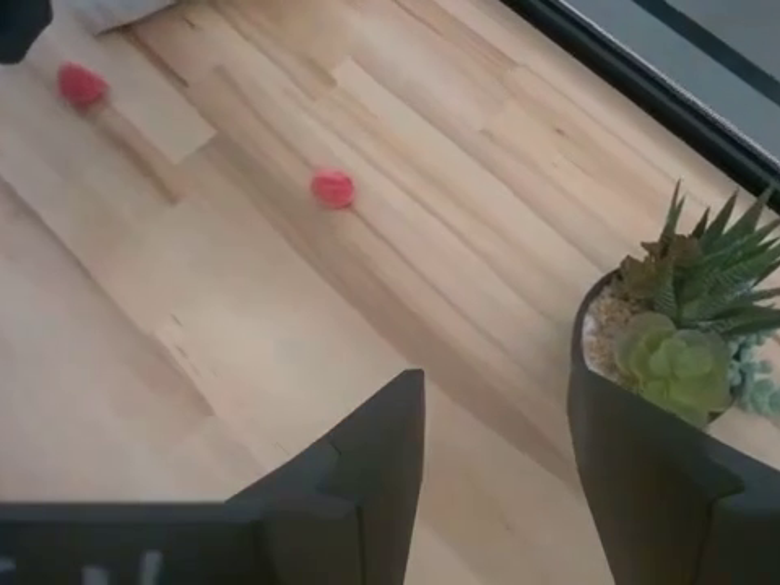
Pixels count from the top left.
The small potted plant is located 0.211 m from the end effector's fingertips.
